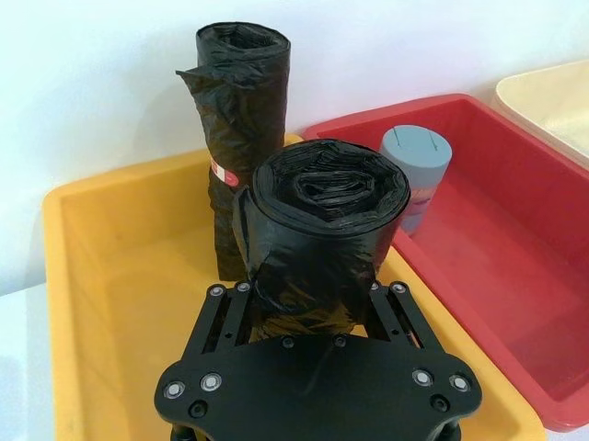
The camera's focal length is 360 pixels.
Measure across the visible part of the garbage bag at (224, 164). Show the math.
Actual size: about 15.7 cm
Edges: (217, 267), (236, 22)
Size in pixels = sqrt((236 - 217)^2 + (267 - 22)^2) = 246 px
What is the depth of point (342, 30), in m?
0.251
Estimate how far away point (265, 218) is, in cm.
10.8
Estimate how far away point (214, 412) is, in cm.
9.5
